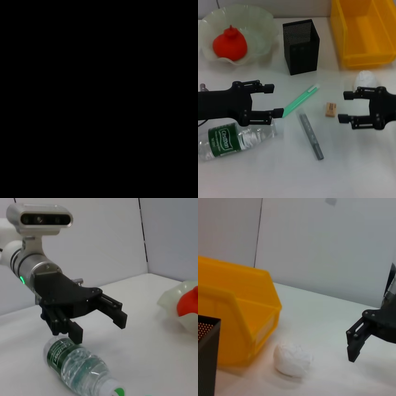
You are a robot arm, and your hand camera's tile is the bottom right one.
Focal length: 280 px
A grasp on the paper ball at <292, 358> requires a jaw opening of about 0.057 meters.
Measured from the camera, the paper ball at <292, 358> is 0.422 meters away.
